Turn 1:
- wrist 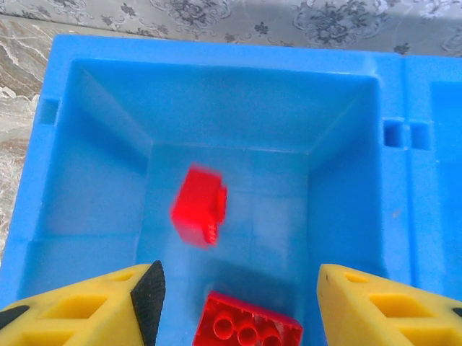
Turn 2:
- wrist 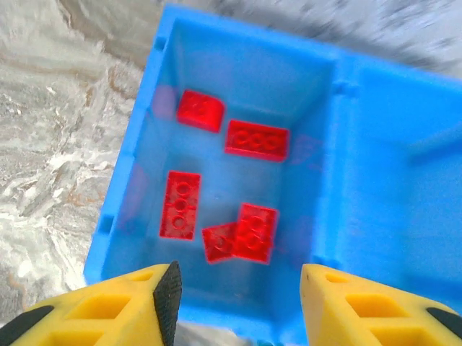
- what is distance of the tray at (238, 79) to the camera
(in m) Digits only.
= 0.276
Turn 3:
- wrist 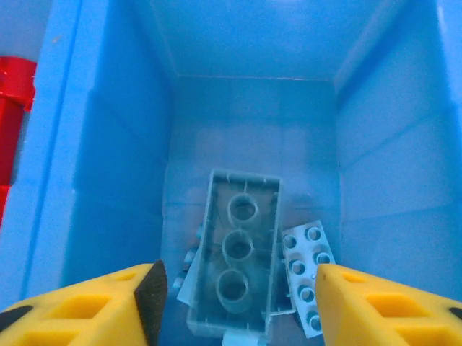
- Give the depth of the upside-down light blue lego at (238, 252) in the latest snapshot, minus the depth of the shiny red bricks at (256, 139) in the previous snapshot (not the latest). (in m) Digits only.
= -0.151
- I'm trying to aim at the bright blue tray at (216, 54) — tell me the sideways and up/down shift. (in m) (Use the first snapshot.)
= 0.010 left, then 0.066 up
